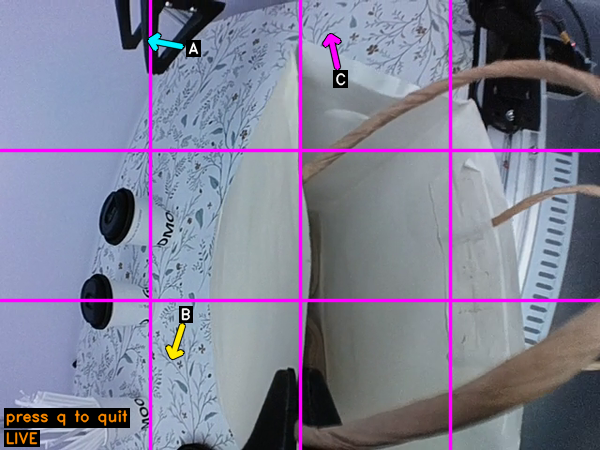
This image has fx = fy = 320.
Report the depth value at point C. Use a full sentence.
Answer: The camera depth at point C is 450 millimeters.
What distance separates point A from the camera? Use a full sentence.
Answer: The depth of point A is 198 millimeters.
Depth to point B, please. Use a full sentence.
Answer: The z-distance from the camera to point B is 465 millimeters.
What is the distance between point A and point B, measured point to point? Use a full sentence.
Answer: The 3D distance between point A and point B comes to 457 millimeters.
